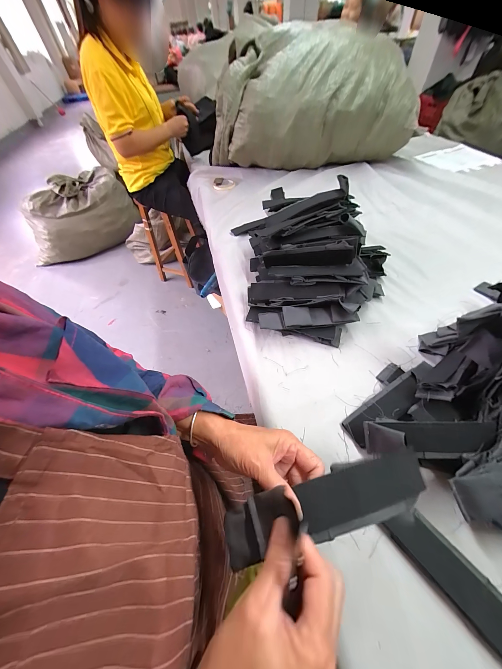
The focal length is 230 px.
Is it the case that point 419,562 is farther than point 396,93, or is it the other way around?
point 396,93

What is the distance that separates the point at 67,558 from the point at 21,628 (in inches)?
1.01

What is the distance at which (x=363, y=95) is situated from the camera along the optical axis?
2.953ft

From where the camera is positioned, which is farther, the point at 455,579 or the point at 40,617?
the point at 455,579

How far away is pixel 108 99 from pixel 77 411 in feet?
4.46

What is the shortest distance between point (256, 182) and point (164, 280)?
41.72 inches

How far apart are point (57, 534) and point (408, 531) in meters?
0.36

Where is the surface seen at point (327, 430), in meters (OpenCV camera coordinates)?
(0.123, 0.156, 0.375)

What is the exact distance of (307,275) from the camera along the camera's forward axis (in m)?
0.48

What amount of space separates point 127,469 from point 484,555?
1.362ft

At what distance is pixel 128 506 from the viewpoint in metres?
0.16

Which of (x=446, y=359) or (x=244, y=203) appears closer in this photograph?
(x=446, y=359)

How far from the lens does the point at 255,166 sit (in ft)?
3.43

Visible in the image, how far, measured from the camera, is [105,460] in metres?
0.16

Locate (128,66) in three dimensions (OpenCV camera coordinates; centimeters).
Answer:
(-51.7, -113.1, 97.8)

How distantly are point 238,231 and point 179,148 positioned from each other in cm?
134.8

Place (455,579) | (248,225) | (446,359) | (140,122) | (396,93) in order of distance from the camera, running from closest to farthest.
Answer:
(455,579)
(446,359)
(248,225)
(396,93)
(140,122)

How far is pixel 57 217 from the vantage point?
189.2 cm

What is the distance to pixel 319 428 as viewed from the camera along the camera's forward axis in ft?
1.25

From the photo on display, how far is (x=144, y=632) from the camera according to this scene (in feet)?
0.44

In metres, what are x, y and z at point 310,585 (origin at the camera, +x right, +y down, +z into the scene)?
(0.042, 0.178, 0.165)

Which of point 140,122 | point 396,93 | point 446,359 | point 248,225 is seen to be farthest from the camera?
point 140,122

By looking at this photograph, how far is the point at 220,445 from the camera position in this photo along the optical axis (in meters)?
0.24
